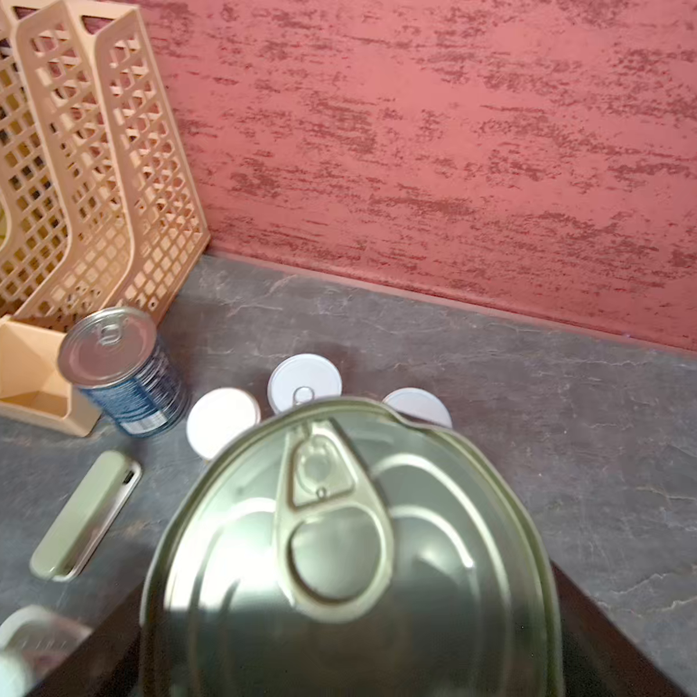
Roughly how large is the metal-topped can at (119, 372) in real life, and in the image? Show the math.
True size ~ 12.7 cm
Edges: (90, 315), (151, 434)
Size in pixels = sqrt((151 - 90)**2 + (434 - 315)**2) = 134 px
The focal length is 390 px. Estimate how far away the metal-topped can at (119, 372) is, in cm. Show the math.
Depth = focal length * true size / size in pixels = 390 * 12.7 / 134 = 37.0 cm
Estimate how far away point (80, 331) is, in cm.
37.1
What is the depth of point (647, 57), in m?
0.324
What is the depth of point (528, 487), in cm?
41.3
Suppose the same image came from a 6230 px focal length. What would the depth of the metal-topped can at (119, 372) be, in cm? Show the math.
Depth = focal length * true size / size in pixels = 6230 * 12.7 / 134 = 590.5 cm
